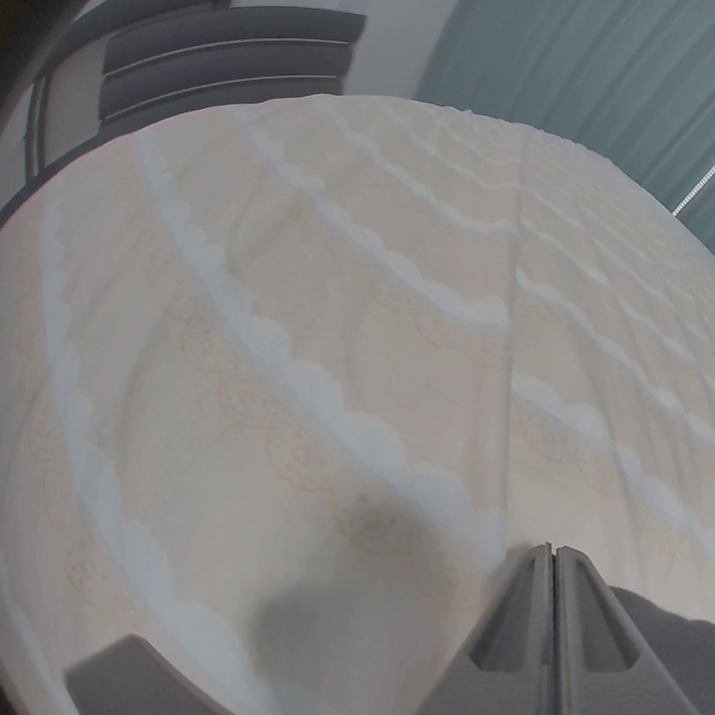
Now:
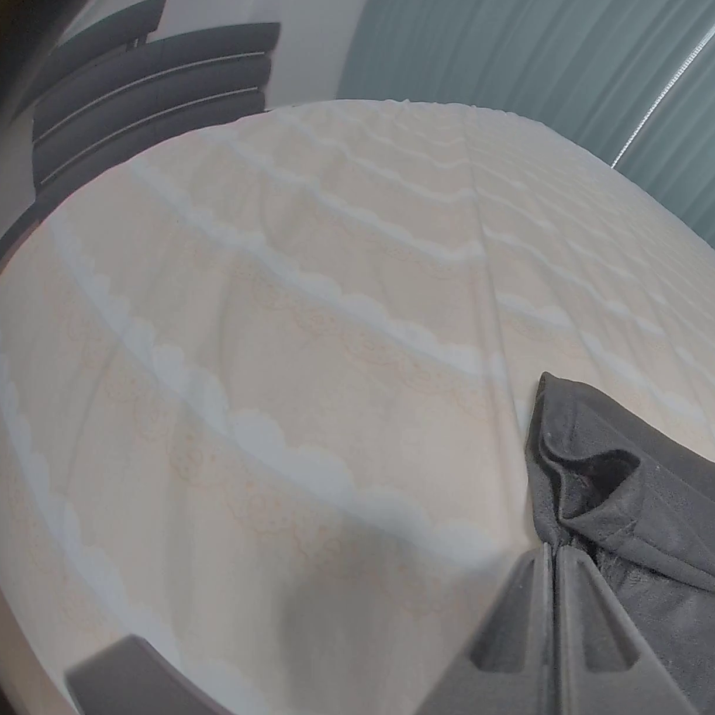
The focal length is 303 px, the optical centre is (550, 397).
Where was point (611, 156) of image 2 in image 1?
[674, 203]
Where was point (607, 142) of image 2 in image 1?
[672, 189]
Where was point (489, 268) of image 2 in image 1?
[510, 339]
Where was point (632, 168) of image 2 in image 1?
[694, 218]
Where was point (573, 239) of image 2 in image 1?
[627, 300]
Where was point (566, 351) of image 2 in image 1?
[592, 478]
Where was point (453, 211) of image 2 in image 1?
[484, 247]
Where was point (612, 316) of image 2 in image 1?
[660, 416]
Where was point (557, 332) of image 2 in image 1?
[586, 446]
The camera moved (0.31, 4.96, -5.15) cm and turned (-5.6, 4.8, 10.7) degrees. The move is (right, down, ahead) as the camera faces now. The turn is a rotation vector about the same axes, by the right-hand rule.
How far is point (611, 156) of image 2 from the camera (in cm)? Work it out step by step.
In image 1: (674, 203)
Lens distortion: too large to triangulate
Estimated depth ≈ 114.4 cm
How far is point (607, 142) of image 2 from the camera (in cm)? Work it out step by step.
In image 1: (672, 189)
Lens distortion: too large to triangulate
Estimated depth ≈ 110.7 cm
